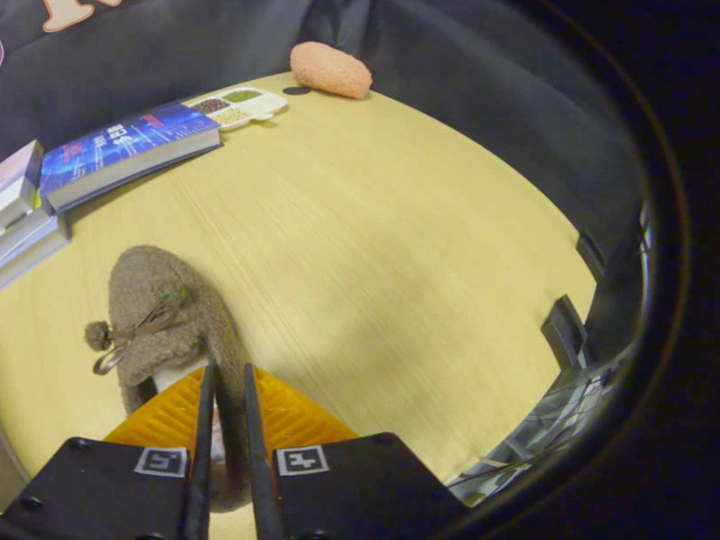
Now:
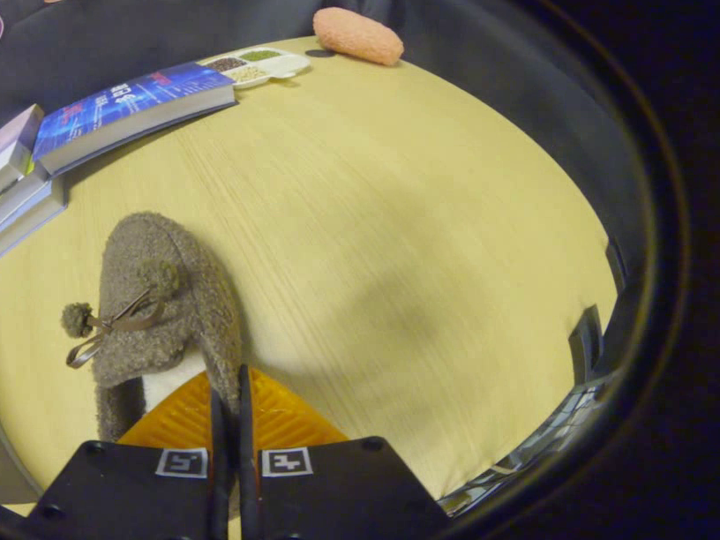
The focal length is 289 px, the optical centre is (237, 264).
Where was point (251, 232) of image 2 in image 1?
[238, 260]
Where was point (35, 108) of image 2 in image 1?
[36, 143]
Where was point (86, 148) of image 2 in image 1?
[89, 187]
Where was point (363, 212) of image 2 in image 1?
[335, 237]
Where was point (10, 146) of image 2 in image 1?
[17, 181]
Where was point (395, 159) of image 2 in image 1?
[363, 189]
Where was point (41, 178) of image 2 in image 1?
[47, 213]
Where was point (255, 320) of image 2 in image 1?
[245, 333]
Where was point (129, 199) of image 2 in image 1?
[128, 234]
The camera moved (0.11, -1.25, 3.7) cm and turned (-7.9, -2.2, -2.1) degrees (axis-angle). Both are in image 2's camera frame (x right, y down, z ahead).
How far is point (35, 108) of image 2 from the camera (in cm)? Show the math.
Match in image 1: (36, 143)
Lens distortion: too large to triangulate
Estimated depth ≈ 34.2 cm
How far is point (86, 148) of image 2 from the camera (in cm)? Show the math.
Match in image 1: (89, 187)
Lens distortion: too large to triangulate
Estimated depth ≈ 28.7 cm
